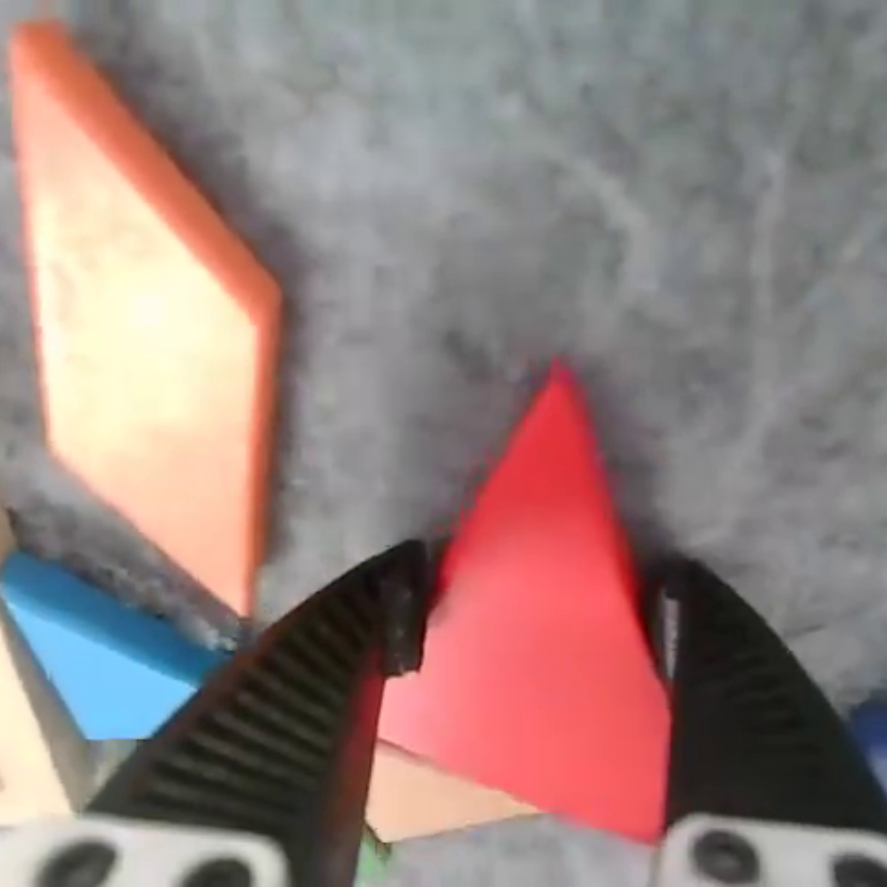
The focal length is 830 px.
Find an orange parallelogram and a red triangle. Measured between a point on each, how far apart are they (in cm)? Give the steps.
Orange parallelogram: at (143, 333), depth: about 9.7 cm
Red triangle: at (540, 592), depth: about 11.3 cm
Difference across the image: about 5.7 cm
Depth difference = 11.3 - 9.7 = 1.6 cm
Distance = sqrt(difference across the image^2 + depth difference^2) = sqrt(5.7^2 + 1.6^2) = 5.9 cm
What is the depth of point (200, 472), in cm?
10.7
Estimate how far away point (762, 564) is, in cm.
11.9
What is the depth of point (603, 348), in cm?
10.3
